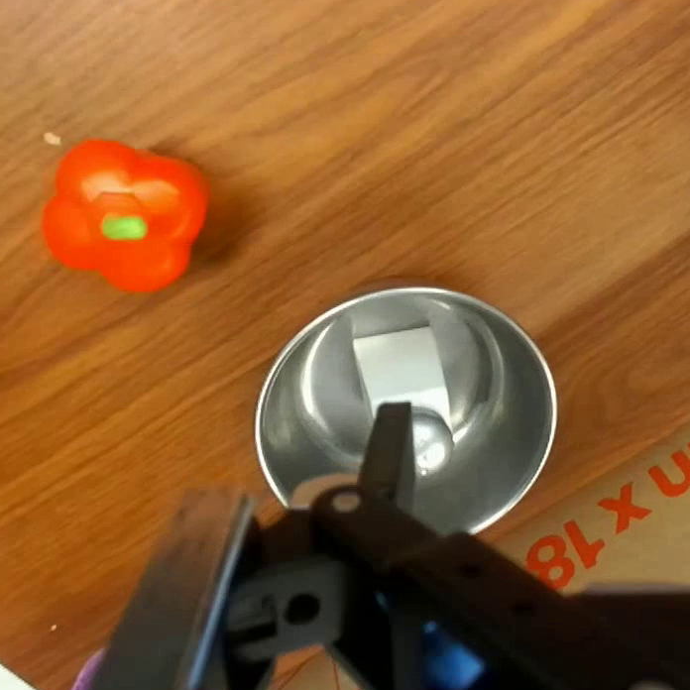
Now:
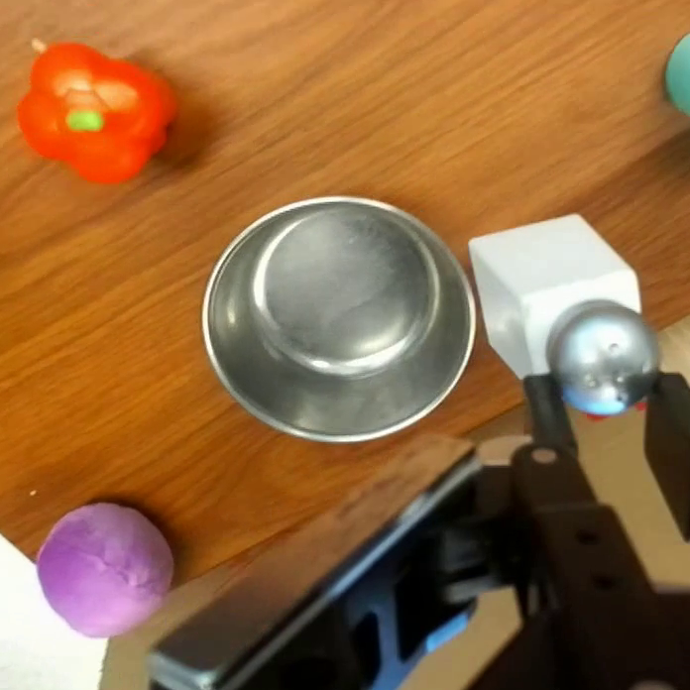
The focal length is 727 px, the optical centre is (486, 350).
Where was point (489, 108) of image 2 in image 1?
[550, 175]
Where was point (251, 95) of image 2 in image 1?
[291, 179]
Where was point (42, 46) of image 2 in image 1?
[56, 140]
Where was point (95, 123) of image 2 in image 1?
[137, 230]
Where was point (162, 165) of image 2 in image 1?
[195, 259]
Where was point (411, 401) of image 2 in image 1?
[482, 499]
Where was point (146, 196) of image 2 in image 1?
[176, 294]
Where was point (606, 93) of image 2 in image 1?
[673, 152]
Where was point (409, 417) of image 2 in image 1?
[483, 520]
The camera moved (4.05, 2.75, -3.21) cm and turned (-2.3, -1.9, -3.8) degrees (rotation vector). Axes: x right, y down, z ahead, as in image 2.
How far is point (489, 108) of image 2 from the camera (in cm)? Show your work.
In image 1: (550, 175)
Lens distortion: small
Without the rotation = (550, 175) rotated by (2.3, 1.9, 3.8) degrees = (588, 149)
Shift in x = 588 - 489 = 99 px
Pixels from centre = 588 - 486 = 102 px
Depth = (focal length * move right - pixels from centre * move ahead) / shift = (727 * 4.05 - 102 * (-3.21)) / 99 = (2944.35 - (-327.42)) / 99 = 3271.77 / 99 = 33.0 cm
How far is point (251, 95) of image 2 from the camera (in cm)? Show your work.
In image 1: (291, 179)
Lens distortion: small
Without the rotation = (291, 179) rotated by (2.3, 1.9, 3.8) degrees = (327, 138)
Shift in x = 327 - 251 = 76 px
Pixels from centre = 327 - 486 = -159 px
Depth = (focal length * move right - pixels from centre * move ahead) / shift = (727 * 4.05 - (-159) * (-3.21)) / 76 = (2944.35 - 510.39) / 76 = 2433.96 / 76 = 32.0 cm
